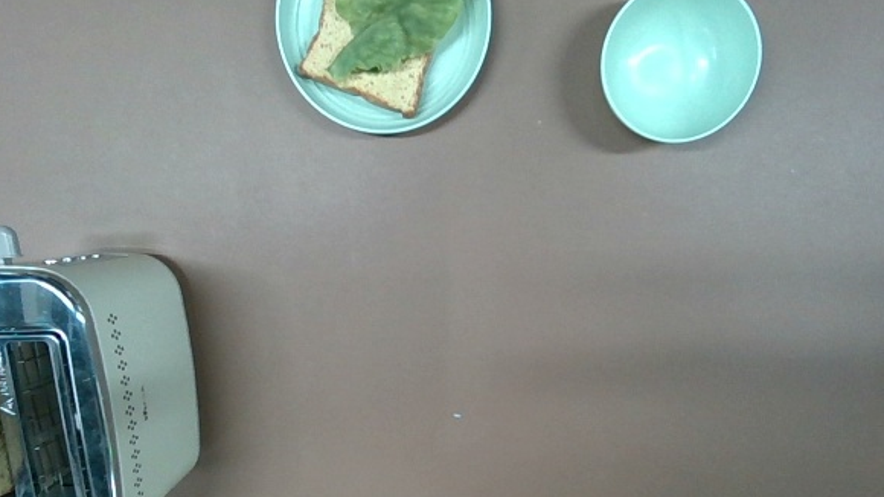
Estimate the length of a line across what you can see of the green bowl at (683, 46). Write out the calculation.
Real size ≈ 13.3 cm
Edge pixels: (601, 59), (759, 59)
Size in the image = 759 - 601 = 158 px
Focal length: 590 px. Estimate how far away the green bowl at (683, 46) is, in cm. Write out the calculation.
Distance from the camera = focal length × real size / size in the image = 590 × 13.3 / 158 = 49.7 cm
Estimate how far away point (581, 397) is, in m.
0.62
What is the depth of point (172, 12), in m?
0.57
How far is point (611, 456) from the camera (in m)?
0.64
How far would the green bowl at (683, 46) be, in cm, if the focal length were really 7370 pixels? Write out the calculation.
Distance from the camera = focal length × real size / size in the image = 7370 × 13.3 / 158 = 620.4 cm
